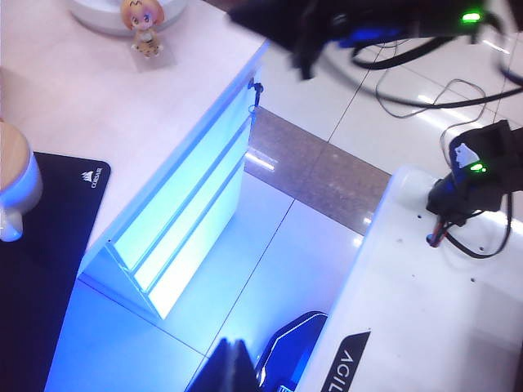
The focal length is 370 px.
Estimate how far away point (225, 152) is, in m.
0.75
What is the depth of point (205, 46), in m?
0.61
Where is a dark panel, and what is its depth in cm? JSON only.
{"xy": [347, 359], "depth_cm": 42.2}
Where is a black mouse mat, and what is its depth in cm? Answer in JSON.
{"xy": [49, 245], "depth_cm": 43.2}
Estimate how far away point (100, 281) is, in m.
1.06
